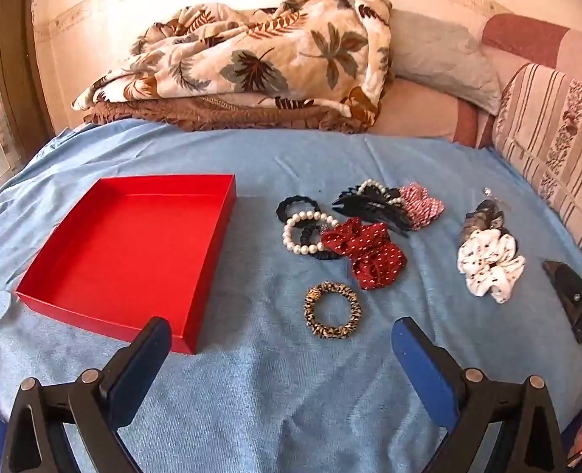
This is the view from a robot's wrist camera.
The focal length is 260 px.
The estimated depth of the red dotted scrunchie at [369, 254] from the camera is 9.9 inches.
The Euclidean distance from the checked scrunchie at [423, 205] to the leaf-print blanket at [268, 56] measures 16.8 inches.
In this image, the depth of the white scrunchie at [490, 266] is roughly 9.5 inches.
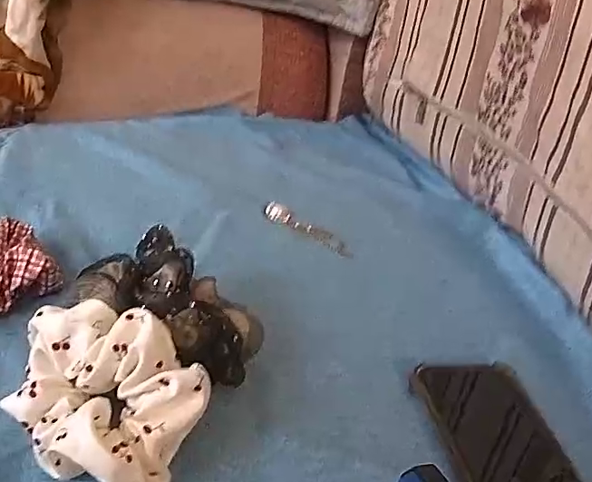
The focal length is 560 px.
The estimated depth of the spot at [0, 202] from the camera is 15.6 inches.
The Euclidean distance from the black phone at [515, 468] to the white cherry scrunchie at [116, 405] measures 8.3 inches.
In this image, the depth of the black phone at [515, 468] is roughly 10.5 inches.
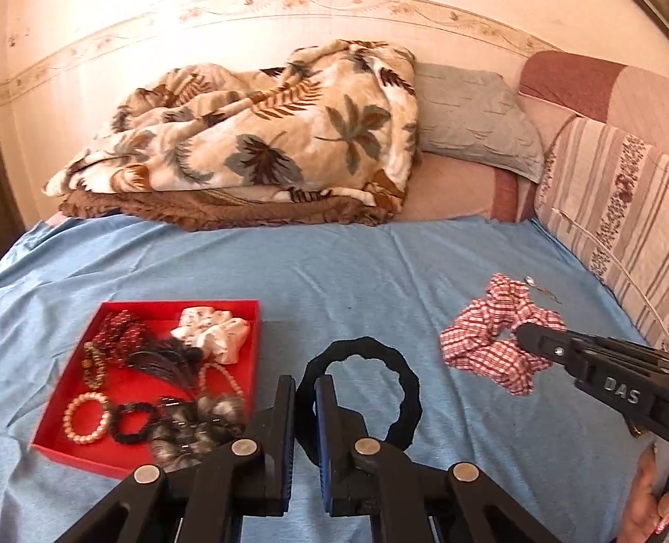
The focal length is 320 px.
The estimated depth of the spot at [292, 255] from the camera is 21.4 inches.
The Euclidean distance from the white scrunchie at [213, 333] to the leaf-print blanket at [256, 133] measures 15.8 inches.
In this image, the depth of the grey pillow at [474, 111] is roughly 24.5 inches.
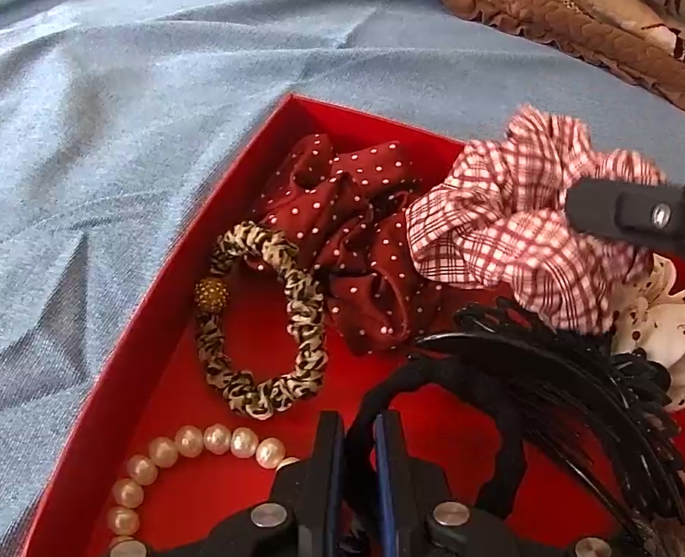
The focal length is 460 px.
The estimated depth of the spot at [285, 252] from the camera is 5.3 inches.
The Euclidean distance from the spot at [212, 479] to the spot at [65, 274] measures 4.2 inches.
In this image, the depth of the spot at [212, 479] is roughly 5.0 inches.
